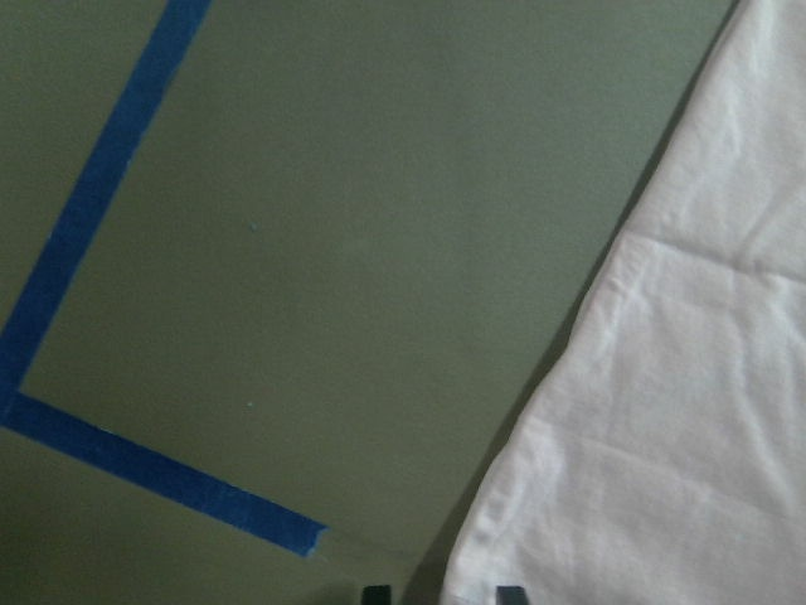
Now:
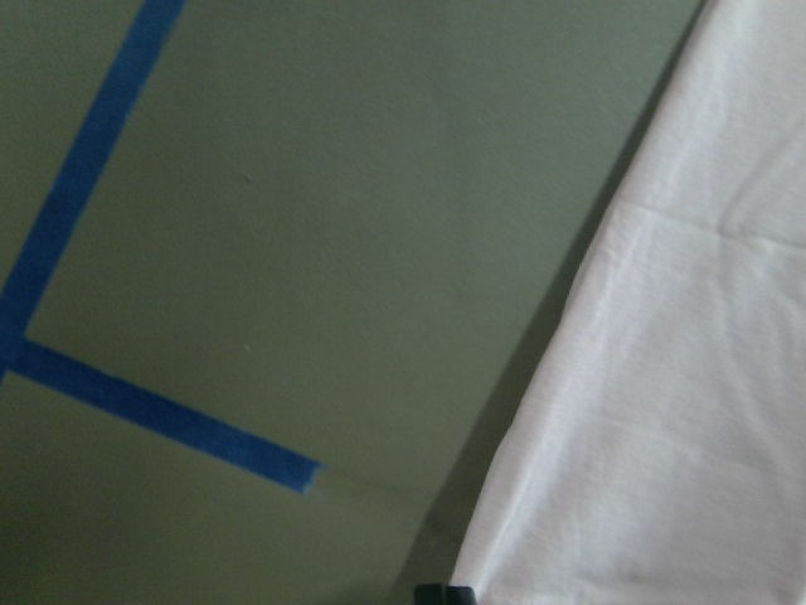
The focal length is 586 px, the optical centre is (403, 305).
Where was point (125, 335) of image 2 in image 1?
[123, 387]
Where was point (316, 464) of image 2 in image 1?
[320, 526]
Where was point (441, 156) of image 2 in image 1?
[452, 204]
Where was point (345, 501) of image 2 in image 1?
[350, 559]
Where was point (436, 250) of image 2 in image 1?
[446, 299]
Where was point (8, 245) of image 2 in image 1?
[3, 292]
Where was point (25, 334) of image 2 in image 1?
[20, 389]
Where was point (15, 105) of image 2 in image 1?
[14, 148]
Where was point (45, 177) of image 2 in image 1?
[44, 222]
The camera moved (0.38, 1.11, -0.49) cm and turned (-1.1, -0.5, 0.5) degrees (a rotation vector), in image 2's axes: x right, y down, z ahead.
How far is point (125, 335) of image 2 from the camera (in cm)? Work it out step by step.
Match in image 1: (123, 387)
Lens distortion: small
Without the rotation = (123, 387) rotated by (1.1, 0.5, -0.5) degrees = (131, 378)
Disparity in y = 378 - 335 = 43 px
Pixels from centre = 378 - 305 = 73 px
Depth = (focal length · move down - pixels from centre · move ahead) / disparity = (586 · 1.11 - 73 · (-0.49)) / 43 = (650.46 - (-35.77)) / 43 = 686.23 / 43 = 16.0 cm
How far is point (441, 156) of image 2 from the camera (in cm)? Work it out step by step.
Match in image 1: (452, 204)
Lens distortion: small
Without the rotation = (452, 204) rotated by (1.1, 0.5, -0.5) degrees = (456, 192)
Disparity in y = 192 - 156 = 36 px
Pixels from centre = 192 - 305 = -113 px
Depth = (focal length · move down - pixels from centre · move ahead) / disparity = (586 · 1.11 - (-113) · (-0.49)) / 36 = (650.46 - 55.37) / 36 = 595.09 / 36 = 16.5 cm
